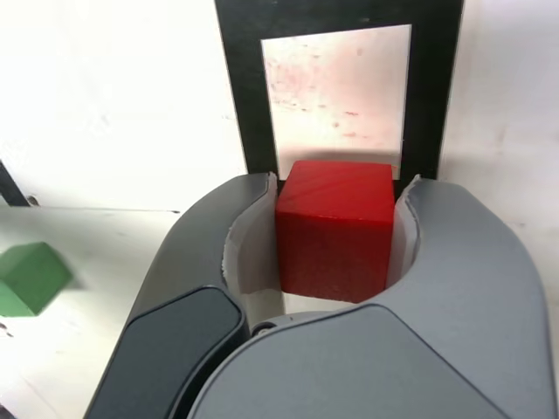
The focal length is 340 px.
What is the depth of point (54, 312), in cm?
32.5
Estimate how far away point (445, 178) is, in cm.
16.6
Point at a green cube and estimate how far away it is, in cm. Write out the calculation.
Position in the image: (31, 278)
Edge pixels: (36, 243), (36, 315)
Size in the image = 315 - 243 = 72 px
Real size ≈ 5.4 cm
Depth = focal length × real size / size in the image = 340 × 5.4 / 72 = 25.5 cm
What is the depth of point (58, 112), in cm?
19.1
